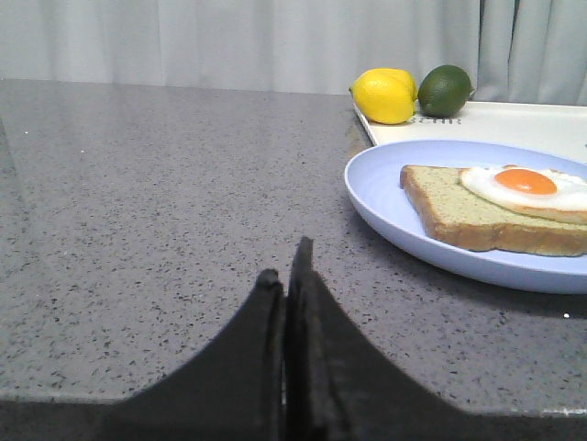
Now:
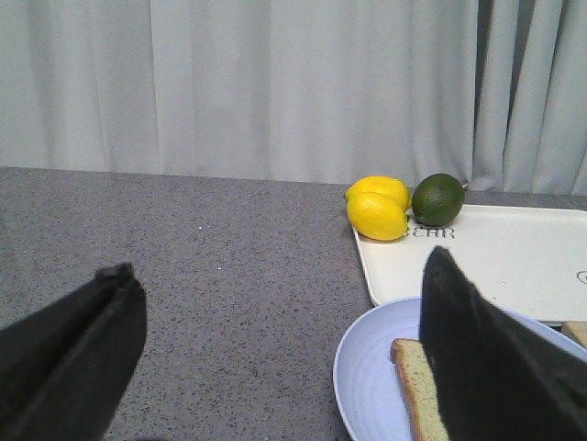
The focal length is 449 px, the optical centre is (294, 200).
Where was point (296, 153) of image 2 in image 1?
[300, 63]
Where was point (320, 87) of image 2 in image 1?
out of view
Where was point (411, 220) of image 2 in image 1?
[417, 111]
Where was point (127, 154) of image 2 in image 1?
[130, 65]
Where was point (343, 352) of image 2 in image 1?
[353, 168]
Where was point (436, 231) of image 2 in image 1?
[442, 120]
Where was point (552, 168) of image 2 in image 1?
[558, 74]
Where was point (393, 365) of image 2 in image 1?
[402, 189]
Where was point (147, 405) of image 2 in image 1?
[157, 212]
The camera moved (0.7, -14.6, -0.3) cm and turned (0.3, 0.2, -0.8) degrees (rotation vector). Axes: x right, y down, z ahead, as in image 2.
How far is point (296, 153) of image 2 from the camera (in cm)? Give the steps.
In image 1: (300, 63)
Lens distortion: small
With the camera's turn undone = (300, 63) rotated by (-0.3, -0.2, 0.8) degrees = (300, 66)
Parallax in y = 66 - 153 = -87 px
Pixels from centre = 66 - 200 = -134 px
Depth = (focal length × move down - pixels from centre × move ahead) / parallax = (449 × (-14.6) - (-134) × (-0.3)) / (-87) = (-6555.4 - 40.2) / (-87) = -6595.6 / (-87) = 75.8 cm
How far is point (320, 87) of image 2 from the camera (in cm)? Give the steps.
In image 1: out of view, so can't triangulate
Estimated depth ≈ 71.2 cm
